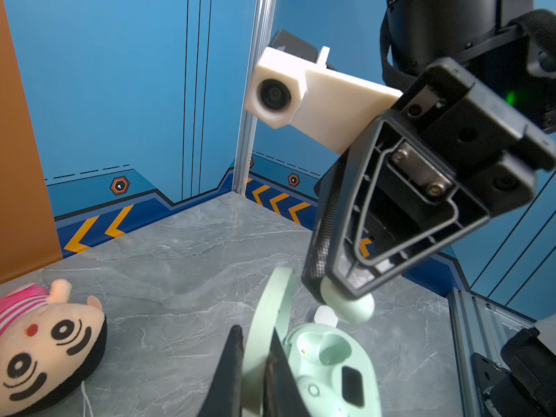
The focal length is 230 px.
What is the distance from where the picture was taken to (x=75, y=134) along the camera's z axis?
406mm

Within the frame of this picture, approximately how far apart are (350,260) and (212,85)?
693 millimetres

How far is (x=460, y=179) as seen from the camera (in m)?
0.120

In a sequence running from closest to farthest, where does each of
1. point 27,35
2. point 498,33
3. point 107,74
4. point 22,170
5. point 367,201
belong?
point 367,201
point 498,33
point 27,35
point 22,170
point 107,74

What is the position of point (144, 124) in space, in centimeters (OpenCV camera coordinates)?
(-31.8, -18.7, 51.7)

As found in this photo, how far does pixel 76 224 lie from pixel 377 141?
59.7cm

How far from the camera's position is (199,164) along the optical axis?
0.724m

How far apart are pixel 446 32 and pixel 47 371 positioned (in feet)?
1.467

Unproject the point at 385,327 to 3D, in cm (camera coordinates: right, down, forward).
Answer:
(21.4, 22.5, 50.5)

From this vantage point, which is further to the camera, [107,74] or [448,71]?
[107,74]

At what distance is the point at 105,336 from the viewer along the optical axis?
296mm

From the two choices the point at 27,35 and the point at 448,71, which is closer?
the point at 448,71

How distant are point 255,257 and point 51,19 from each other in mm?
560

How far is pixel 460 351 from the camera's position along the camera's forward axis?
507 millimetres

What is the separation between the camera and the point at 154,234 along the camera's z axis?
0.566 m

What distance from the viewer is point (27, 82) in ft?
1.066

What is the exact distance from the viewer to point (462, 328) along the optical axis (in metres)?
0.564

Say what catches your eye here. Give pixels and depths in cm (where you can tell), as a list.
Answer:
- case [325, 375]
- lid [276, 295]: 9.5 cm
